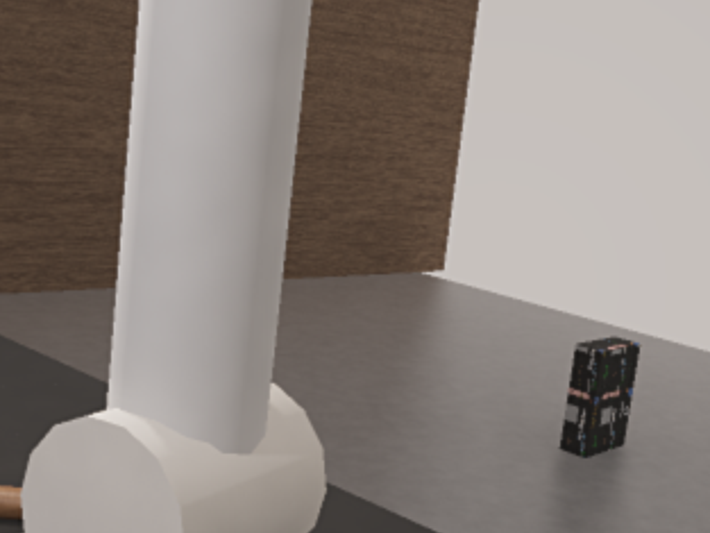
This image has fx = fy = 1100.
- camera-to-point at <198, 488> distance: 53.9 centimetres
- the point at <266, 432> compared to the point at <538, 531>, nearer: the point at <266, 432>
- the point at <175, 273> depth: 54.2 centimetres
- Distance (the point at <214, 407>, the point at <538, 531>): 229.2 centimetres
